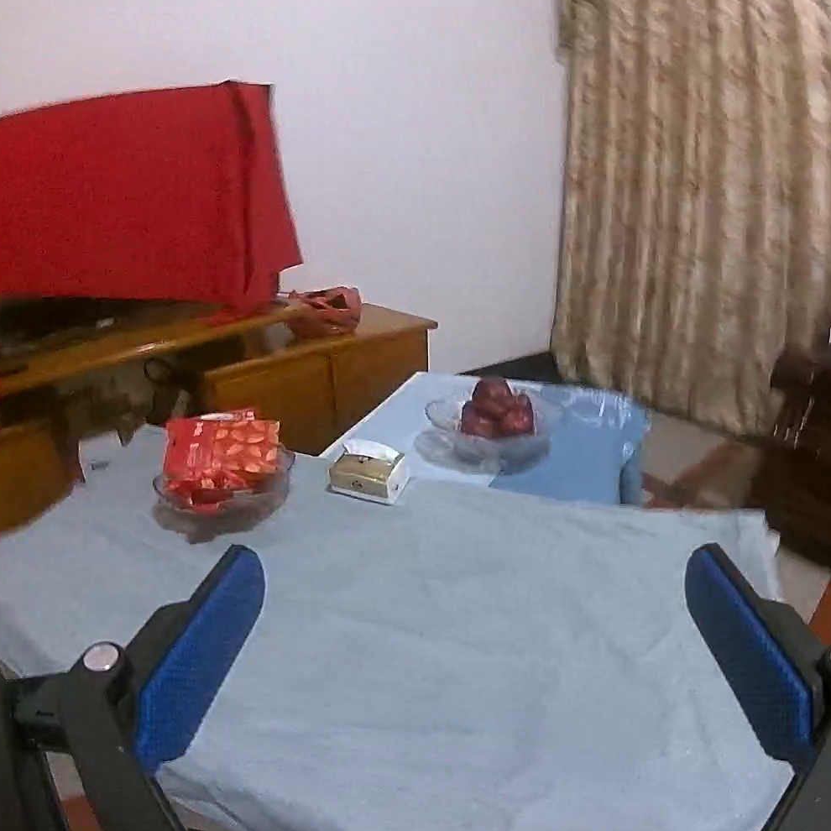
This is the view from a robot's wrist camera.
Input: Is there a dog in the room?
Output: No, there isn't.
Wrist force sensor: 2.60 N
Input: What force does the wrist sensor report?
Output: 2.60 N
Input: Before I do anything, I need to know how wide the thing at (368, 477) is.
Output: 133 mm.
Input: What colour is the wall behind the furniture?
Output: The wall is white.
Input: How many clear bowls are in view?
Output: There are two clear bowls.
